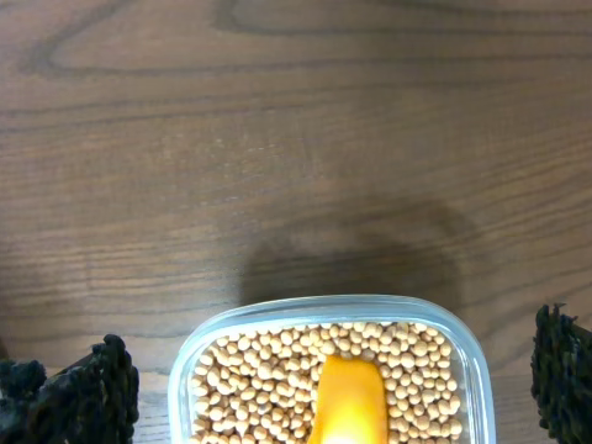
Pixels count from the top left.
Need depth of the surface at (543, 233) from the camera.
Roughly 0.25 m.
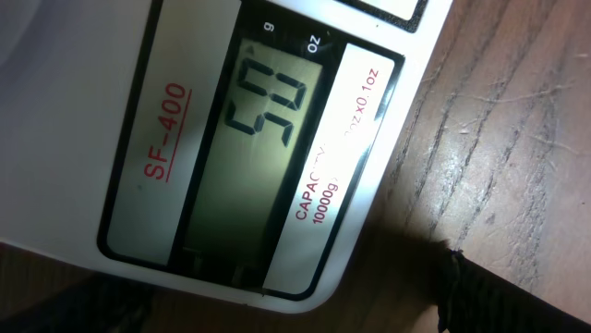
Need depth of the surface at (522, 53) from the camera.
Roughly 0.08 m.
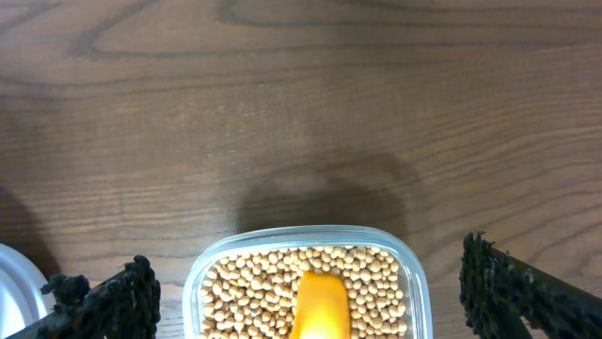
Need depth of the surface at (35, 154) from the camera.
Roughly 0.28 m.
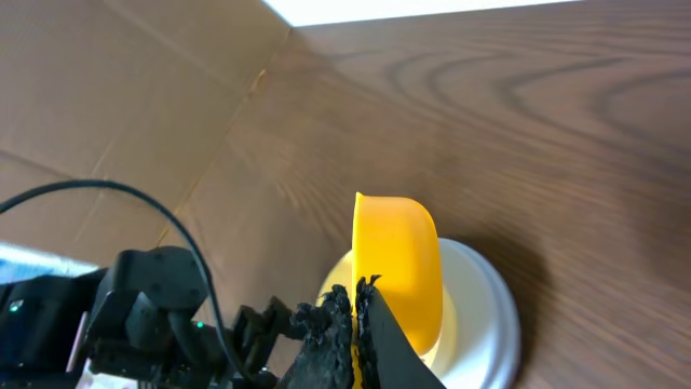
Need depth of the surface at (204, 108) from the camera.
Roughly 0.87 m.
